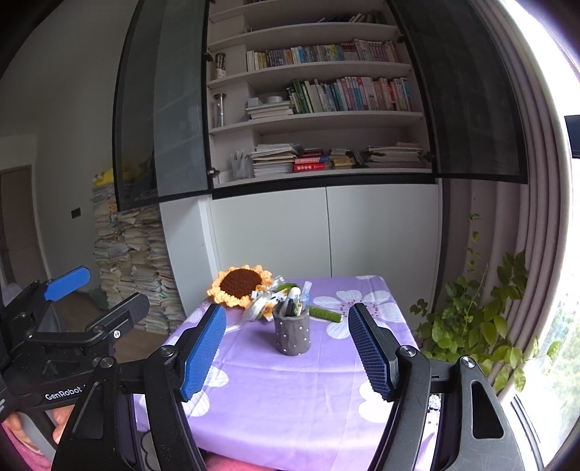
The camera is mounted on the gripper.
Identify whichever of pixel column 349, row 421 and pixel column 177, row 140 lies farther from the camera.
pixel column 177, row 140
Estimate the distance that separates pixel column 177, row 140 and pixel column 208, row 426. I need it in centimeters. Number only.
89.0
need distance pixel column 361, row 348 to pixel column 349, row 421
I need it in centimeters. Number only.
26.8
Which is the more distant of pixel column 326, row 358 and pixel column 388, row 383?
pixel column 326, row 358
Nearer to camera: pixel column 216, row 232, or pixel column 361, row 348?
pixel column 361, row 348
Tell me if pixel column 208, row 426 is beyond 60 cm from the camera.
nope
